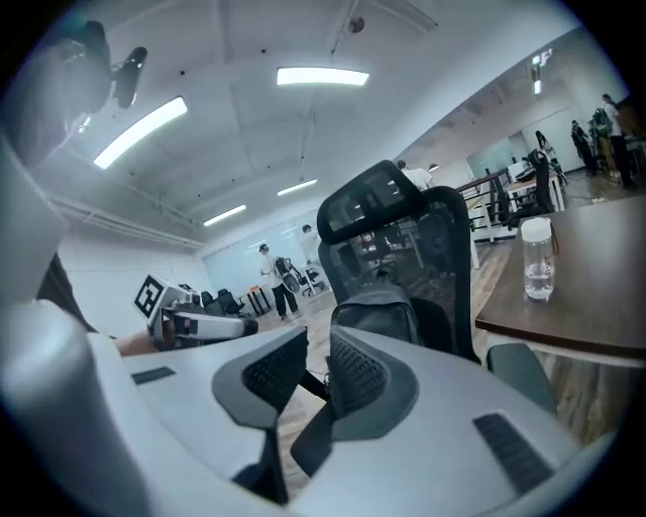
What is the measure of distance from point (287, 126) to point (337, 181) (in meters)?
2.488

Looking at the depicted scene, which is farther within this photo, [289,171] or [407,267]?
[289,171]

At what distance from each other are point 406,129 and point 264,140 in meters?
2.971

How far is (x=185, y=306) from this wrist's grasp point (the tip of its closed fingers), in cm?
23.2

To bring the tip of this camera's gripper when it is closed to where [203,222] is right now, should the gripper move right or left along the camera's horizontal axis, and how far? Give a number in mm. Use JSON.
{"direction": "left", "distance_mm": 3098}

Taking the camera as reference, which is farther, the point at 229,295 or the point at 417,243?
the point at 229,295

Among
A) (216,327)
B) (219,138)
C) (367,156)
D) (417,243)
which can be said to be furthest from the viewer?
(367,156)

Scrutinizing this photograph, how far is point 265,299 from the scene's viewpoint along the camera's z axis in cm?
430.4

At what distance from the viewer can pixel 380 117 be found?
2461mm

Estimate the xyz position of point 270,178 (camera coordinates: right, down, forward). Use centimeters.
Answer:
(-158.8, -231.4, 415.5)

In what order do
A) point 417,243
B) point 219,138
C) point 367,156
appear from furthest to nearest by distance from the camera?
point 367,156 → point 219,138 → point 417,243

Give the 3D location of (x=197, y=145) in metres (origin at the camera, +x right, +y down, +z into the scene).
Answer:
(-2.382, -2.078, 2.022)

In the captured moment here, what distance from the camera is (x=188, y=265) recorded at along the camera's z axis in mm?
3636

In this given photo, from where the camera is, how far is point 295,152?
147.65 inches

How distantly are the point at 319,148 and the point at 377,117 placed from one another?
1892mm

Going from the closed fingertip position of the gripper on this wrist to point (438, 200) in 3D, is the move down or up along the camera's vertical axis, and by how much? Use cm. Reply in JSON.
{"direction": "up", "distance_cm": 19.1}

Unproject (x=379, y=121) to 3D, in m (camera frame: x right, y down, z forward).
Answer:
(1.197, -2.867, 2.541)

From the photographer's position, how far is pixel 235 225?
442.8 centimetres

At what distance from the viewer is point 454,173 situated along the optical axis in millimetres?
3621

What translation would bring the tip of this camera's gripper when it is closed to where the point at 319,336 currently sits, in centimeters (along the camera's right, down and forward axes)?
(-4.0, 101.2, 175.3)

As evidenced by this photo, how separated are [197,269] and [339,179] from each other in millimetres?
5399

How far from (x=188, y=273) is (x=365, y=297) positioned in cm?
506.5

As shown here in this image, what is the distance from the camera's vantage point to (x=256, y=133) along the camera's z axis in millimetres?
2561

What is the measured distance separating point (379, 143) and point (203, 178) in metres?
4.218

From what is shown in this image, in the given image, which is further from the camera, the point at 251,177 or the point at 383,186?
the point at 251,177

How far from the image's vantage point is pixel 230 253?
4379 millimetres

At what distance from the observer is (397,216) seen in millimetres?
400
